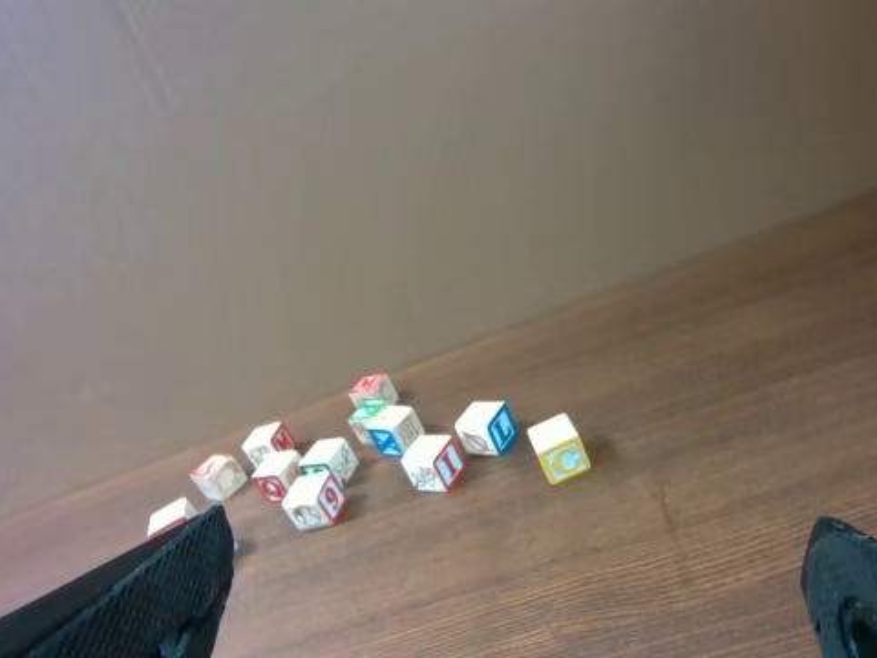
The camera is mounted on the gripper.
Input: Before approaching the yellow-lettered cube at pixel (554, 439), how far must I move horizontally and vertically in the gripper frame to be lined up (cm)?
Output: Right 2.1 cm, down 15.5 cm.
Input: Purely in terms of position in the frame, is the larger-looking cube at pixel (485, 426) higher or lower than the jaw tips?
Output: Higher.
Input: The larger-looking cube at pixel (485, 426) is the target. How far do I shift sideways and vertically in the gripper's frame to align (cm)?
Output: Left 2.7 cm, down 17.4 cm.
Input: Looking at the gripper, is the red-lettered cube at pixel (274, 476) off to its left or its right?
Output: Left.
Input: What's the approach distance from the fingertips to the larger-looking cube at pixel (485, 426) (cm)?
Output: About 29.2 cm.
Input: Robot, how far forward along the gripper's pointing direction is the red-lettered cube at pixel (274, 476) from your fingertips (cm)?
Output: About 31.6 cm.
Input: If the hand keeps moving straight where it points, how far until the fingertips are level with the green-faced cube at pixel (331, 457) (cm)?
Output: About 31.6 cm.
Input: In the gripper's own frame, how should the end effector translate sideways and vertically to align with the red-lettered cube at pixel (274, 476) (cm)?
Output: Left 20.2 cm, down 24.0 cm.
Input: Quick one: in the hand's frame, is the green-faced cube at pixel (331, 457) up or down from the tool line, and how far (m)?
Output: Down 0.221 m.
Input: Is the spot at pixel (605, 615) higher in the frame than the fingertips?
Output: No.
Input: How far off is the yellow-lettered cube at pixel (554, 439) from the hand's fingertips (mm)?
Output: About 294 mm.
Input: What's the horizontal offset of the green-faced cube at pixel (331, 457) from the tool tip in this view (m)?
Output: Left 0.152 m.
